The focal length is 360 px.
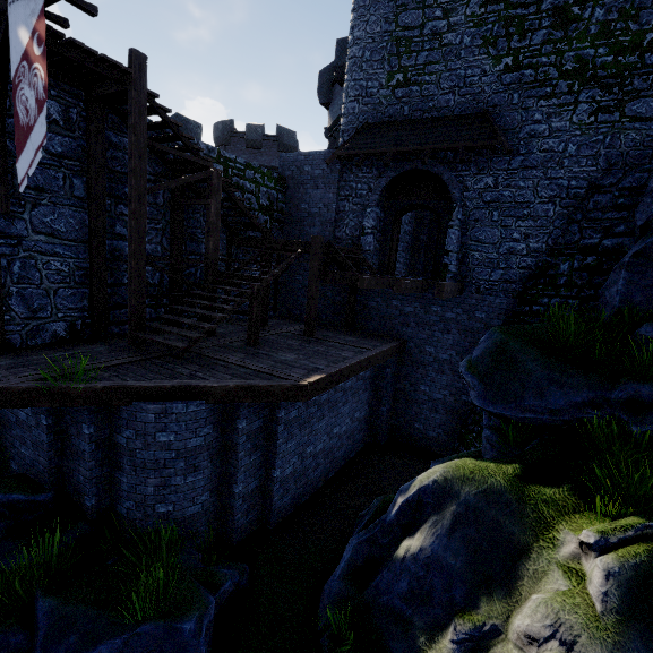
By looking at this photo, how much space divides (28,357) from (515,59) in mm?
15415

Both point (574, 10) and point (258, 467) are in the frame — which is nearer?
point (258, 467)

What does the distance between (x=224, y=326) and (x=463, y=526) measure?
9746 millimetres

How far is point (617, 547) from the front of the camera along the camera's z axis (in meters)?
4.82

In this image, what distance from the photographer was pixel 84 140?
8781mm

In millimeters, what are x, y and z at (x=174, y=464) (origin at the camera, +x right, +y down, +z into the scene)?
(-2940, 2685, 7023)

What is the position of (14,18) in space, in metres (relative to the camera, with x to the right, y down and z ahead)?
(-4.70, -4.62, 5.50)

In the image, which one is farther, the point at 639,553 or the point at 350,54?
the point at 350,54

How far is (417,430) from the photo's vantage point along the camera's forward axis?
1380 cm

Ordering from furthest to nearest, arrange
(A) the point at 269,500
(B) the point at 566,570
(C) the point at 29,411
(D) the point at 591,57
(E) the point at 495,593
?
(D) the point at 591,57 > (A) the point at 269,500 > (C) the point at 29,411 > (E) the point at 495,593 > (B) the point at 566,570

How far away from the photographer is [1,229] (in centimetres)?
772

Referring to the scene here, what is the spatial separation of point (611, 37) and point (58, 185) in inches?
588

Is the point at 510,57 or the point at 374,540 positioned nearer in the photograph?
the point at 374,540

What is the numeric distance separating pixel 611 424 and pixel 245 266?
982 centimetres

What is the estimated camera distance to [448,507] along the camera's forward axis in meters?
6.13

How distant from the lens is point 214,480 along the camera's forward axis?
770cm

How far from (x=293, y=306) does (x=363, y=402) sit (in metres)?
5.60

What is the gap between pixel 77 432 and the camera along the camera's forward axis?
6.97m

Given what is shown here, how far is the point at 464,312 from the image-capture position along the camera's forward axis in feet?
41.1

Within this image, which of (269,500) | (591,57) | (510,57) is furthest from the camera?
(510,57)

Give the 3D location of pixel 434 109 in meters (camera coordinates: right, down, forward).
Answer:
(3.70, -7.45, 12.46)

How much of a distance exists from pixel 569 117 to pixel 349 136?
23.8 feet

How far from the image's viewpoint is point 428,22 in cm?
1228
